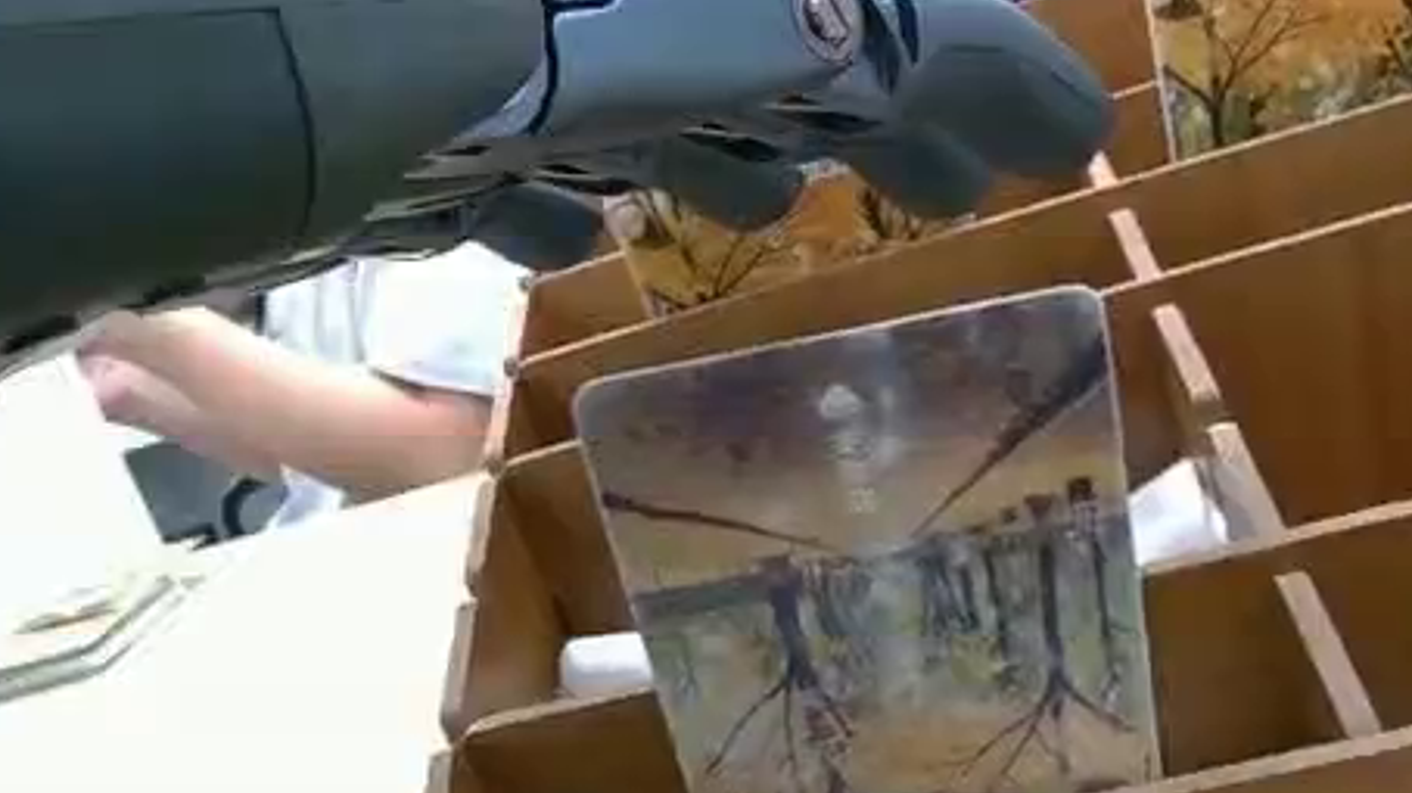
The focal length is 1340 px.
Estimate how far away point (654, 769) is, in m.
0.150
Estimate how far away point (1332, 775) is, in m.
0.115
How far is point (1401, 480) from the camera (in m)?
0.175
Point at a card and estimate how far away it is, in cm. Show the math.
Position in the image: (859, 489)
Opposite edges: (640, 626), (1128, 529)
Apparent size = sqrt((1128 - 640)^2 + (626 - 529)^2) = 498 px
Actual size ≈ 4.9 cm
Depth = focal length * actual size / apparent size = 1340 * 4.9 / 498 = 13.2 cm
